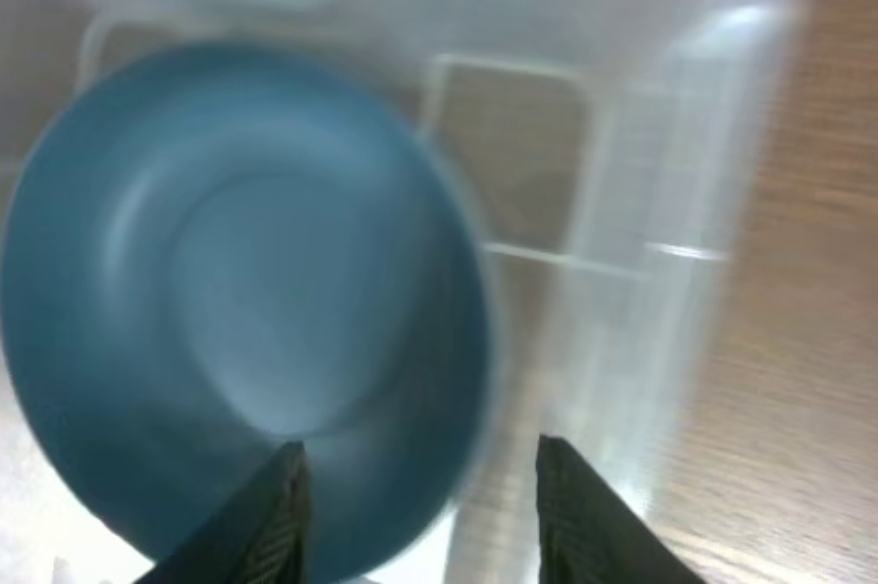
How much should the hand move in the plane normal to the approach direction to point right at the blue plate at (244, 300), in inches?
3.0 inches left, 2.2 inches down
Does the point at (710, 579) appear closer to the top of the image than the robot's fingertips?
no
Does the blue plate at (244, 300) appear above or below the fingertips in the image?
above
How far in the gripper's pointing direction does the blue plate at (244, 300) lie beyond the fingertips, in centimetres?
about 16.2 centimetres
